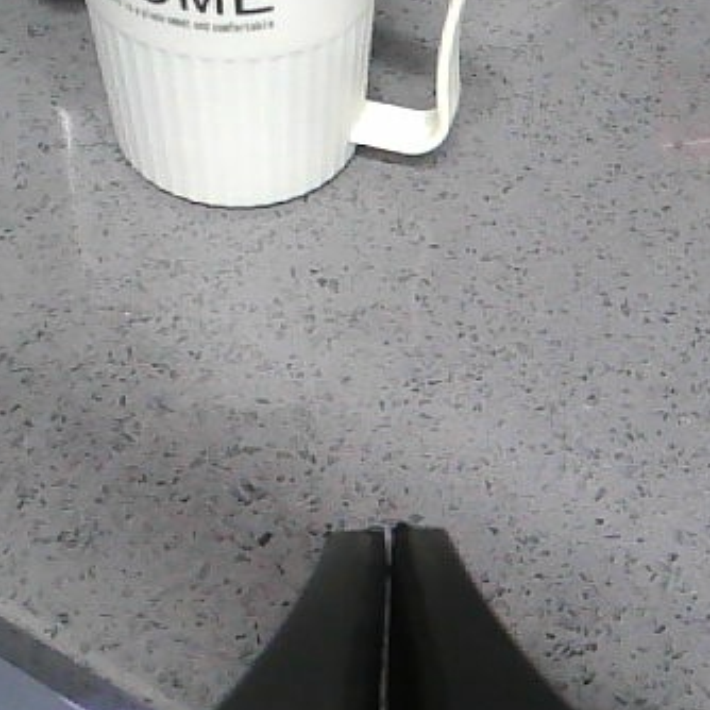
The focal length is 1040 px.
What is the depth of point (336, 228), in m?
0.311
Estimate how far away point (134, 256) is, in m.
0.299
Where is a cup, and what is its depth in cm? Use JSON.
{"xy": [228, 1], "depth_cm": 25.6}
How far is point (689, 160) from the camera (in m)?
0.340
